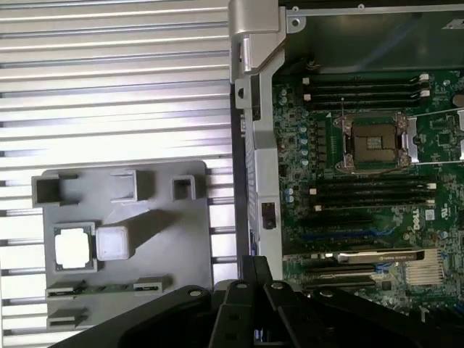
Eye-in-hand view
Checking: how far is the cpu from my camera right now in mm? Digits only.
355
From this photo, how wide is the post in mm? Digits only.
27
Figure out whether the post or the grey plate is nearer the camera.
post
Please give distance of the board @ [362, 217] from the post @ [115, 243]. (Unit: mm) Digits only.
291
